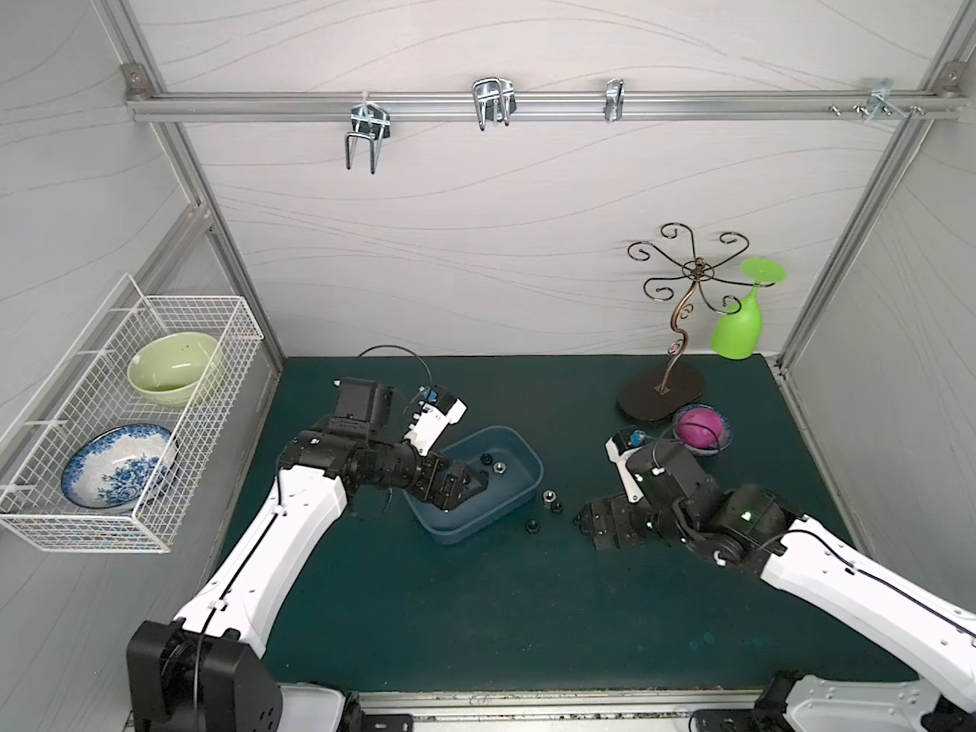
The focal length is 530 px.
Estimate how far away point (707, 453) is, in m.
1.030
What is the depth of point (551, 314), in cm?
118.5
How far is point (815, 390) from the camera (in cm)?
119.9
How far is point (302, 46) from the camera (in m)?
0.768
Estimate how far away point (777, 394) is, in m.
1.190
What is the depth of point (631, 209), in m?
0.969
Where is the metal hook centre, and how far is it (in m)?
(496, 105), 0.769 m
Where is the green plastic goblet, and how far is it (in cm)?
(735, 336), 97.3 cm
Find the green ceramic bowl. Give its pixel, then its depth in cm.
(168, 369), 72.9 cm
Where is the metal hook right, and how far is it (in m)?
(880, 99), 0.780 m
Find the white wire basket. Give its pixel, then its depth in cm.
(114, 450), 64.8 cm
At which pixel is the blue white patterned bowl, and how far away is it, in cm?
(117, 468), 65.3 cm
